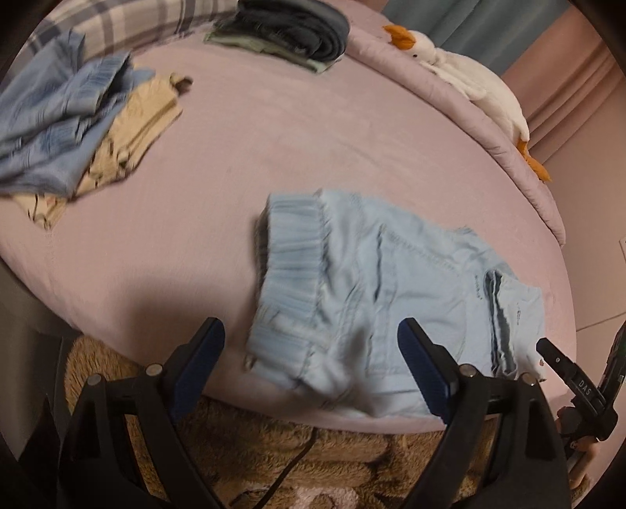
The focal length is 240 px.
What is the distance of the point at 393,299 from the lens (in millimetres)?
152

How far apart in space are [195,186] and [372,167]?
183 millimetres

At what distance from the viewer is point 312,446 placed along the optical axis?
0.15 meters

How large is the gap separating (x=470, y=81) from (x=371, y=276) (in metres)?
0.87

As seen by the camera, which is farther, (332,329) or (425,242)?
(425,242)

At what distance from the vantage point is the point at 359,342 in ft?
0.43

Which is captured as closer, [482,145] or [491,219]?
[491,219]

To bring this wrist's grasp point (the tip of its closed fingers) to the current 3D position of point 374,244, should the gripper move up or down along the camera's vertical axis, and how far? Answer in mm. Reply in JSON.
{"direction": "up", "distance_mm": 42}

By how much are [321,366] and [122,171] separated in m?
0.19

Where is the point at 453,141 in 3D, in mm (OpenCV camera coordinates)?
(312, -256, 428)

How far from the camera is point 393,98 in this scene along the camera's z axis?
0.40m

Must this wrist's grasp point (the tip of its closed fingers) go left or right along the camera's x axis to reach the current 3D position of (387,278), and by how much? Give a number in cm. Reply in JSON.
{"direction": "right", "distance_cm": 4.9}

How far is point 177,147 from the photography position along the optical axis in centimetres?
16.8

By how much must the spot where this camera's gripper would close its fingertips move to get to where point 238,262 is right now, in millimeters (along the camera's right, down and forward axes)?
(-49, -30, 21)

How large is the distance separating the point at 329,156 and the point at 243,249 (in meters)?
0.14

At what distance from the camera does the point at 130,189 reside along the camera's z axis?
0.14 metres

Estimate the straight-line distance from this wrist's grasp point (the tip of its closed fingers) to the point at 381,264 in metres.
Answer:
0.06

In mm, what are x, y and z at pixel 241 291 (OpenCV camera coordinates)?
(-45, 22, 144)

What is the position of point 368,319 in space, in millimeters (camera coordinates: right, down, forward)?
(32, 38, 136)

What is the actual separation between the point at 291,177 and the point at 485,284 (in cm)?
26.1

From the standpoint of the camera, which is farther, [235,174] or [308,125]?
[308,125]

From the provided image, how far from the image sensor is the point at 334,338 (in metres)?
0.12

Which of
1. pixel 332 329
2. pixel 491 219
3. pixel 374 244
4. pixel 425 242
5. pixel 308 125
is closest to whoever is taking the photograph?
pixel 332 329

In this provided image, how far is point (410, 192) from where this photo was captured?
0.26 m

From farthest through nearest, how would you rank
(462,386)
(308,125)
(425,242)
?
1. (308,125)
2. (425,242)
3. (462,386)

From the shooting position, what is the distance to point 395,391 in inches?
4.94

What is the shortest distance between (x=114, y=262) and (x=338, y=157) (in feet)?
0.72
